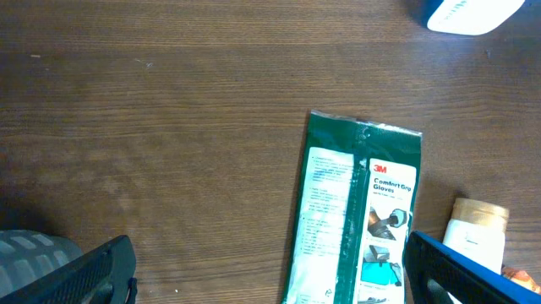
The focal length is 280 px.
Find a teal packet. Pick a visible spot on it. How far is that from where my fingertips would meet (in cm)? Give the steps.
Where the fingertips would meet: pixel (268, 249), depth ≈ 9.5 cm
Teal packet: pixel (361, 160), depth ≈ 31.6 cm
Forward = object depth − fingertip depth = 31.6 − 9.5 = 22.1 cm
Right of the fingertips ≈ 10.5 cm
Down from the fingertips ≈ -2.5 cm
Straight-line distance = √(forward² + right² + down²) = √(22.1² + 10.5² + (-2.5)²) = 24.6 cm
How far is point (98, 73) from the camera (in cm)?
31.7
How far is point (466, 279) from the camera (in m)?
0.067
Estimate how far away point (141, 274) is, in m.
0.291
